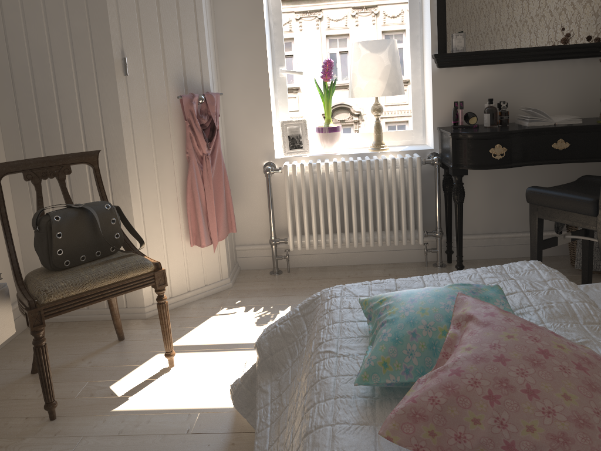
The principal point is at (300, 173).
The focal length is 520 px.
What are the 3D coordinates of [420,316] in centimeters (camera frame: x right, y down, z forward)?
(25, 30, 109)

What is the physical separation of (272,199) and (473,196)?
1.21 meters

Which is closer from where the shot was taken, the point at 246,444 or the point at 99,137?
the point at 246,444

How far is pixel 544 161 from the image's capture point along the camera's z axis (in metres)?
2.69

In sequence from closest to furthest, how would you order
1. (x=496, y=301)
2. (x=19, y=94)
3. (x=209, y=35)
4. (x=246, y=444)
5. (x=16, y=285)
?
1. (x=496, y=301)
2. (x=246, y=444)
3. (x=16, y=285)
4. (x=19, y=94)
5. (x=209, y=35)

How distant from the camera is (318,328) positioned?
1382 mm

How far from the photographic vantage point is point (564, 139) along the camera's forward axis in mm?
2661

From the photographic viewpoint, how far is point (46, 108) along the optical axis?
2.51 m

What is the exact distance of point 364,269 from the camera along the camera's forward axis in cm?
312

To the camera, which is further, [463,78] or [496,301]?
[463,78]

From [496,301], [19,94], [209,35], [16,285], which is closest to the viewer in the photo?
[496,301]

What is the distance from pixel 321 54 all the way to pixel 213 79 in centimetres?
76

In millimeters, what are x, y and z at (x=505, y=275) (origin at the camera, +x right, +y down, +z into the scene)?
(589, 293, 1492)

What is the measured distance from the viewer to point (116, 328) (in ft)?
7.81

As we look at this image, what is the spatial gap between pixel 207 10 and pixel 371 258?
1744 mm

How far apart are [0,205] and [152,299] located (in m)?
0.92

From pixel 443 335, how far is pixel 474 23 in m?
2.34

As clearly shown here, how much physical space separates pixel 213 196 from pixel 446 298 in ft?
6.06

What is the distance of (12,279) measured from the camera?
8.39 ft

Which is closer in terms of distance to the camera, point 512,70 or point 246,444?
point 246,444

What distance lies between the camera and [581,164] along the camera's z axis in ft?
9.99

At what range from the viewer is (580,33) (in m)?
2.92

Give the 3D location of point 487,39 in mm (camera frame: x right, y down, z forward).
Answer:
(1065, -765, 2951)
